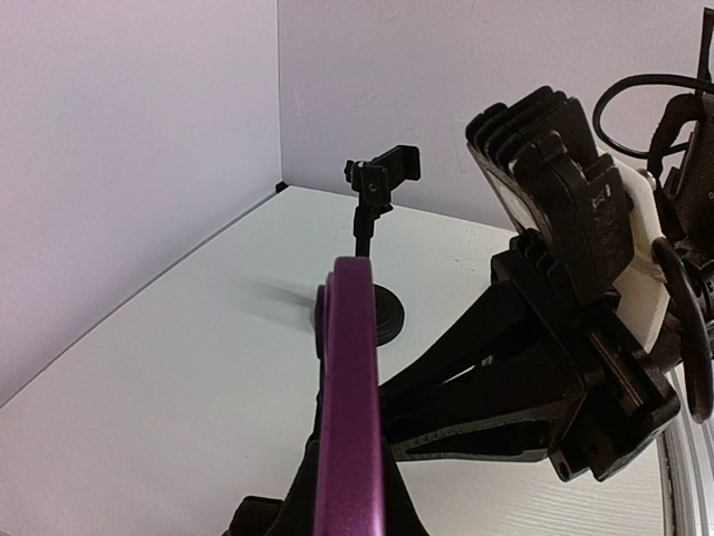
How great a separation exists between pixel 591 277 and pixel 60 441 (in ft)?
1.497

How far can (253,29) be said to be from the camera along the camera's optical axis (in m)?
0.631

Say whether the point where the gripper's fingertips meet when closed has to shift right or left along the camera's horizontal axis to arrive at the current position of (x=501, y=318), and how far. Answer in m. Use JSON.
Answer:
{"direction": "right", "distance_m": 0.057}

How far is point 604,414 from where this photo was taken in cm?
10.1

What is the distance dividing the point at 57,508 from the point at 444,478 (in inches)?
14.33

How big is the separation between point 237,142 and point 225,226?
6.52 inches

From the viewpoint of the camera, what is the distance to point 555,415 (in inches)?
4.05

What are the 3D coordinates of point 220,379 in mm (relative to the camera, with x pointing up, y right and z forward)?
(-129, -138, 386)

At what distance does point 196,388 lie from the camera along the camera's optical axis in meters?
0.373

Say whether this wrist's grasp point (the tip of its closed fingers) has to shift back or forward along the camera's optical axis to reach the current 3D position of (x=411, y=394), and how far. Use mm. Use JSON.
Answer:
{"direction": "forward", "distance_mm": 39}

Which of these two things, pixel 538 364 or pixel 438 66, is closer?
pixel 538 364

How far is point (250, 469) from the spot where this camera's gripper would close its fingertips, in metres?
0.260

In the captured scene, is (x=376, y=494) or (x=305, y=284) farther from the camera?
(x=305, y=284)

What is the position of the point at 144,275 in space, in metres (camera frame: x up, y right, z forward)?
(-0.023, -0.324, 0.550)

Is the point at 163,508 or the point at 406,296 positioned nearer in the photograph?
the point at 163,508

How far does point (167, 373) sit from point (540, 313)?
395 millimetres

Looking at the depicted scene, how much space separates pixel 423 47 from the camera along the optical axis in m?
0.618

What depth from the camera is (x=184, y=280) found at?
0.534 metres

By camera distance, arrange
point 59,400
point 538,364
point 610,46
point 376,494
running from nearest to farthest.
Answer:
point 376,494 < point 538,364 < point 59,400 < point 610,46

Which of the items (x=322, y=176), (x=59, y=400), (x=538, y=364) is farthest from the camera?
(x=322, y=176)

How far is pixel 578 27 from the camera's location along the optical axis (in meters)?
0.486

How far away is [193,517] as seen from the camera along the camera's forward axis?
253mm

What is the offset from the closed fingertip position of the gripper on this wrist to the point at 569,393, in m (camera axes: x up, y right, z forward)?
(0.012, 0.070, 0.006)

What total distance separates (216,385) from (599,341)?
36.9 centimetres

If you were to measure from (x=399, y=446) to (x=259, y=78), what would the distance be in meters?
0.748

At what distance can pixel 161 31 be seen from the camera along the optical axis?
1.462 ft

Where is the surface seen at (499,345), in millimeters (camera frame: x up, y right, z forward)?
(-31, 56, 130)
